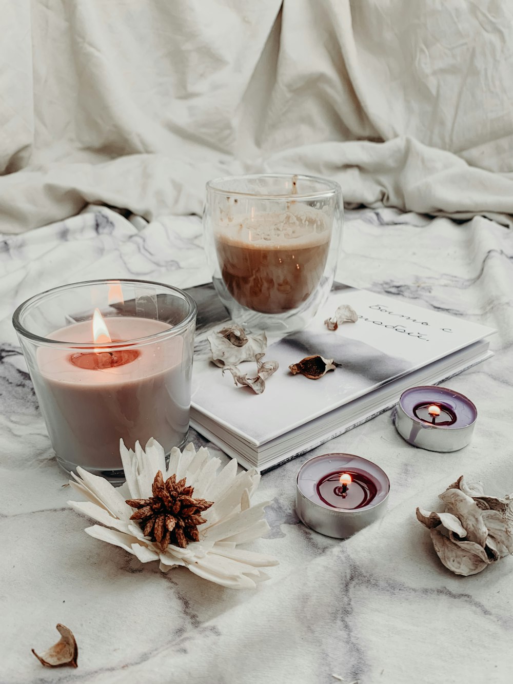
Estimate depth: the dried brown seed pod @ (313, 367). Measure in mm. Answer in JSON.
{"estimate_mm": 446}
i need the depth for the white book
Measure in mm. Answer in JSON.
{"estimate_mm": 424}
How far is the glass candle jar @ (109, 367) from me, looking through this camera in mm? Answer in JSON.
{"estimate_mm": 371}
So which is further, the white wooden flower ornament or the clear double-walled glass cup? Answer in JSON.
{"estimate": "clear double-walled glass cup"}
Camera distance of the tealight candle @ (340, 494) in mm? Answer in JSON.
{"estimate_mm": 368}
